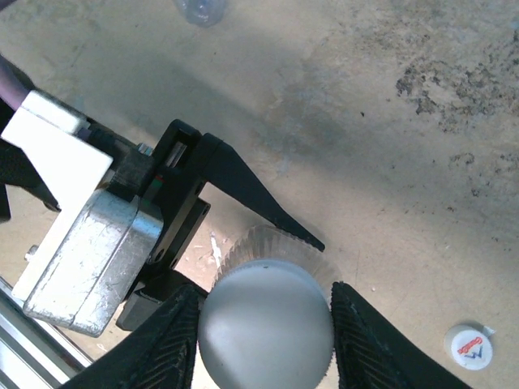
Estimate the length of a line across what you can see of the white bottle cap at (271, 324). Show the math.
Actual span ≈ 3.9 cm
Edge pixels: (199, 324), (332, 324)
Span in pixels = 332 − 199 = 133 px
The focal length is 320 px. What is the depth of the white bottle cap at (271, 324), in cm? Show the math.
Depth = focal length × actual span ÷ span in pixels = 320 × 3.9 ÷ 133 = 9.4 cm
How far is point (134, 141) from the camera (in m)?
0.324
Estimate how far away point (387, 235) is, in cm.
28.5
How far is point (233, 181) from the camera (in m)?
0.160
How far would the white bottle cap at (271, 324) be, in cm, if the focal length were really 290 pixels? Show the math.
Depth = focal length × actual span ÷ span in pixels = 290 × 3.9 ÷ 133 = 8.5 cm
